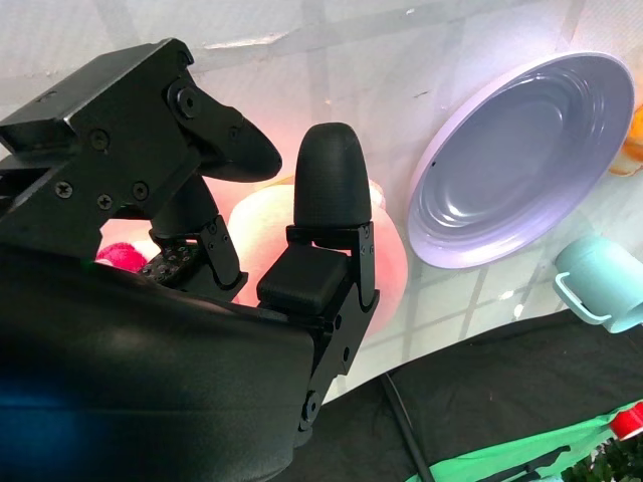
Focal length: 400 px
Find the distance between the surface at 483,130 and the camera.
The surface at 483,130 sits about 29.5 cm away.
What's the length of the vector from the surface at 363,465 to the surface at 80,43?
Around 79.8 cm.
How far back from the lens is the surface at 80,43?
17.6 cm, roughly.
